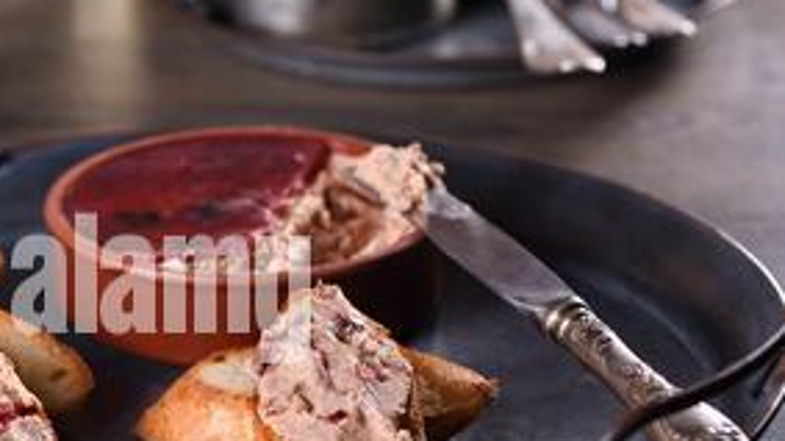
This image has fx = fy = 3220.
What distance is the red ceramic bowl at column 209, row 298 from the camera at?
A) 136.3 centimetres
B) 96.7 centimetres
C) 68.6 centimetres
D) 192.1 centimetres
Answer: B
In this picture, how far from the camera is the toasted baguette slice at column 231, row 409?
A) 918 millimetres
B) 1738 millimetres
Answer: A
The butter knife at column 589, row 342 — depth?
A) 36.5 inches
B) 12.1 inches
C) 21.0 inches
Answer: A
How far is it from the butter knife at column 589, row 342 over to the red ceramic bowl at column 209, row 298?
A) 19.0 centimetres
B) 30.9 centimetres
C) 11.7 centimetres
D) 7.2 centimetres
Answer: C
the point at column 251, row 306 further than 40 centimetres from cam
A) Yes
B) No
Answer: A
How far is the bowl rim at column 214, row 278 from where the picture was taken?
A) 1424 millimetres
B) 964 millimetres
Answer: B
